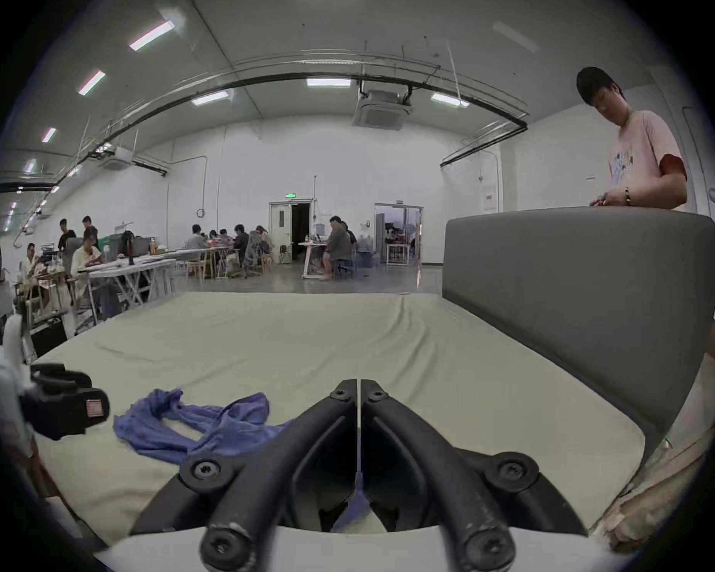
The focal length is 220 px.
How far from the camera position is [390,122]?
3495mm

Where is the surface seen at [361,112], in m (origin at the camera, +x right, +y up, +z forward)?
(0.080, 3.194, 3.216)

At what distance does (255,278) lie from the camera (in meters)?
4.481

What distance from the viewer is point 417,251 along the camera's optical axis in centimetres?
736.9

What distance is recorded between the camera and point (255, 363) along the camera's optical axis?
559 mm

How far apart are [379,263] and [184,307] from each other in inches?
254.91

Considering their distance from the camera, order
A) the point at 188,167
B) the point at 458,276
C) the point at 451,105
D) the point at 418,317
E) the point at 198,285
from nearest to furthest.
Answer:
1. the point at 418,317
2. the point at 458,276
3. the point at 198,285
4. the point at 451,105
5. the point at 188,167

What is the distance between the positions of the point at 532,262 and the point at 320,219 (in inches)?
264.25

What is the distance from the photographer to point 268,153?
6.063m

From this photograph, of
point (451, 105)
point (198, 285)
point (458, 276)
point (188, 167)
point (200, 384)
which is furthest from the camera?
point (188, 167)

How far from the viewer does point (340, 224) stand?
4.230 m

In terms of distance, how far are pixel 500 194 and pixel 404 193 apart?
11.049 feet

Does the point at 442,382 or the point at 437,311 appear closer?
the point at 442,382

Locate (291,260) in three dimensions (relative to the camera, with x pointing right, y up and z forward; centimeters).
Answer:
(-215.4, 83.5, 690.9)

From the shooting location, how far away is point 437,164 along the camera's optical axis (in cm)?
669.2

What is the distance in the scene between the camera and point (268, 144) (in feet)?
19.611

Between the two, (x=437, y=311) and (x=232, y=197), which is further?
(x=232, y=197)

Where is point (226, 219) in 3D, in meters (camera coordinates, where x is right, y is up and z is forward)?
(-4.446, 2.257, 6.339)

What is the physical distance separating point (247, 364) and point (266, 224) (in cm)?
695.1

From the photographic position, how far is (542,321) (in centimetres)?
56.8

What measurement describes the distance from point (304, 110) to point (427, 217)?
18.382 ft

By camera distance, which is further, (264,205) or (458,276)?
(264,205)

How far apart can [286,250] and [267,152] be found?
348.6 centimetres
